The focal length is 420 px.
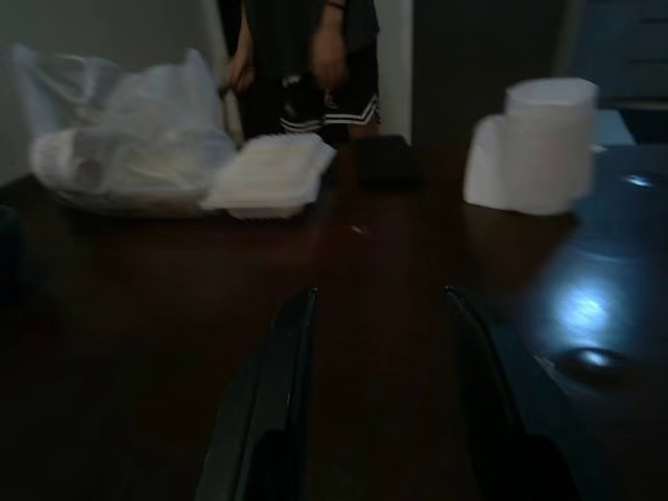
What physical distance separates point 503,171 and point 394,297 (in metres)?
0.203

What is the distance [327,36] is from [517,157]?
78.3cm

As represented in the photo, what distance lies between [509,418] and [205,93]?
18.64 inches

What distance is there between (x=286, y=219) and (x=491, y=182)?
219mm

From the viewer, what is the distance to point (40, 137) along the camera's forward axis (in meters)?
0.436

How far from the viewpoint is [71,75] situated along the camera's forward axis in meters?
0.523

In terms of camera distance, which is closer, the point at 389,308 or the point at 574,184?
the point at 389,308

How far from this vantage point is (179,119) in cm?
44.1

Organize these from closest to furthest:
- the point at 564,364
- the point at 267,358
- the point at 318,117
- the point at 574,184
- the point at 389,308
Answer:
the point at 267,358, the point at 564,364, the point at 389,308, the point at 574,184, the point at 318,117

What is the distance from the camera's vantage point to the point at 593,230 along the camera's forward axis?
384 mm

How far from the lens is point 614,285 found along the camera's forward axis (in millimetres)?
312

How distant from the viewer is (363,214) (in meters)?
0.447

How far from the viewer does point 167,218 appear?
0.472 metres

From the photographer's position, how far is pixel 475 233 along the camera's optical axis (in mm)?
398

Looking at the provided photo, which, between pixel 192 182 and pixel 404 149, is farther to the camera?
pixel 404 149

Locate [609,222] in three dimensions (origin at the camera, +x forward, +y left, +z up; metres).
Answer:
(0.395, -0.255, 0.021)

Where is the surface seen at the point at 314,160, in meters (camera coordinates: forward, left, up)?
(0.475, 0.025, 0.096)

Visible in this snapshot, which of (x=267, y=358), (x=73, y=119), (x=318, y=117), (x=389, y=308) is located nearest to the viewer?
(x=267, y=358)

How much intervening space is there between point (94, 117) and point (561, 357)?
46.6cm

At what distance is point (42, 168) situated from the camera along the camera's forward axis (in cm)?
42.3

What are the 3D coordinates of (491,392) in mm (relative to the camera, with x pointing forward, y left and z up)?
(77, -28, -27)

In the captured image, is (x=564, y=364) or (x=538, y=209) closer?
(x=564, y=364)

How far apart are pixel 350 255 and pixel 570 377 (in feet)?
0.638
